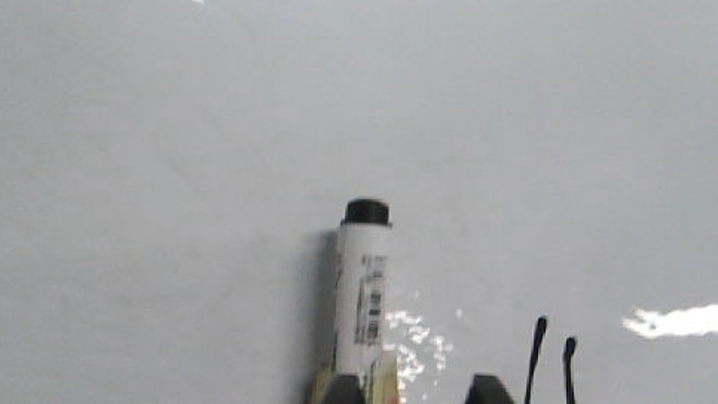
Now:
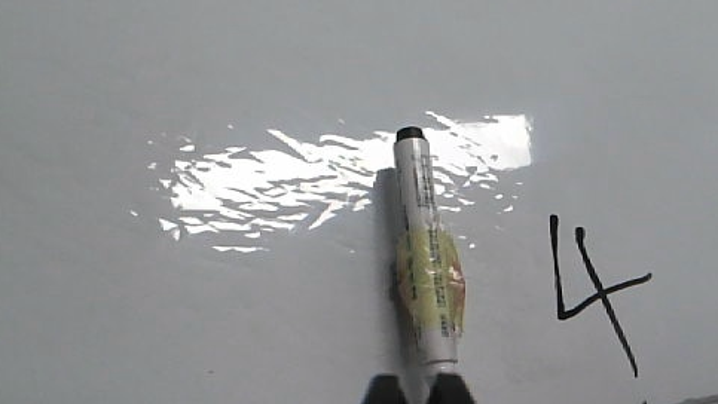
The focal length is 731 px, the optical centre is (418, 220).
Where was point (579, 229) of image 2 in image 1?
[570, 341]
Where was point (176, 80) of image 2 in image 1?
[6, 57]
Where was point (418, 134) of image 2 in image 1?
[379, 216]
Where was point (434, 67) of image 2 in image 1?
[429, 74]
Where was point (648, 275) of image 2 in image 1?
out of view
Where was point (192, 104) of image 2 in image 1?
[30, 103]
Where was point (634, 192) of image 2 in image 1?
[653, 291]
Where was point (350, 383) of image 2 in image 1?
out of view
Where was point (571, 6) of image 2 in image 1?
out of view
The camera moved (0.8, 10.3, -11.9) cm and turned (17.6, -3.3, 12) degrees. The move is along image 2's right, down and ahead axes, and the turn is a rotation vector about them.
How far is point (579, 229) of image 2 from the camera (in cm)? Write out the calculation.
In image 1: (570, 341)
Lens distortion: small
With the camera's turn undone = (570, 341) rotated by (-17.6, 3.3, -12) degrees = (682, 550)
Disparity in y = 550 − 229 = 321 px
Pixels from centre = 550 − 220 = 330 px
Depth = (focal length × move down − pixels from centre × move ahead) / disparity = (731 × 10.3 − 330 × (-11.9)) / 321 = (7529.3 − (-3927)) / 321 = 11456.3 / 321 = 35.7 cm
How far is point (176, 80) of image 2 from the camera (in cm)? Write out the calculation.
In image 1: (6, 57)
Lens distortion: small
With the camera's turn undone = (6, 57) rotated by (-17.6, 3.3, -12) degrees = (60, 366)
Disparity in y = 366 − 80 = 286 px
Pixels from centre = 366 − 220 = 146 px
Depth = (focal length × move down − pixels from centre × move ahead) / disparity = (731 × 10.3 − 146 × (-11.9)) / 286 = (7529.3 − (-1737.4)) / 286 = 9266.7 / 286 = 32.4 cm
